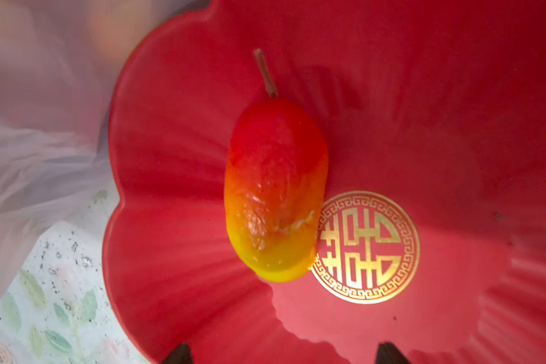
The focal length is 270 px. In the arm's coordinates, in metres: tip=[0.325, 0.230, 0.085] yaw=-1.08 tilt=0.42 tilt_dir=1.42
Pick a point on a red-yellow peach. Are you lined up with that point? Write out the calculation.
Red-yellow peach: at (276, 190)
Spot straight below the gripper: (320, 270)
Gap right in the image ≈ -0.012 m
Gap up in the image ≈ 0.050 m
Image right, in the arm's axes = (cos(yaw), sin(yaw)) = (cos(-1.08), sin(-1.08)) = (0.471, -0.882)
Image up, in the arm's axes = (-sin(yaw), cos(yaw)) = (0.882, 0.471)
Move = gap right * image right + gap up * image up = -0.012 * (0.471, -0.882) + 0.050 * (0.882, 0.471) = (0.038, 0.034) m
Target = tip + move = (0.325, 0.230) + (0.038, 0.034) = (0.363, 0.264) m
Length of the move = sqrt(0.038^2 + 0.034^2) = 0.051 m
Lined up (within 0.02 m)? 0.051 >= 0.02, so no
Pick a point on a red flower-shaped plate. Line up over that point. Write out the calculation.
Red flower-shaped plate: at (491, 115)
Spot straight below the gripper: (320, 270)
Gap right in the image ≈ 0.071 m
Gap up in the image ≈ 0.079 m
Image right, in the arm's axes = (cos(yaw), sin(yaw)) = (cos(-1.08), sin(-1.08)) = (0.471, -0.882)
Image up, in the arm's axes = (-sin(yaw), cos(yaw)) = (0.882, 0.471)
Move = gap right * image right + gap up * image up = 0.071 * (0.471, -0.882) + 0.079 * (0.882, 0.471) = (0.103, -0.025) m
Target = tip + move = (0.325, 0.230) + (0.103, -0.025) = (0.428, 0.205) m
Length of the move = sqrt(0.103^2 + (-0.025)^2) = 0.106 m
Lined up before moving (within 0.02 m)? 0.106 >= 0.02, so no
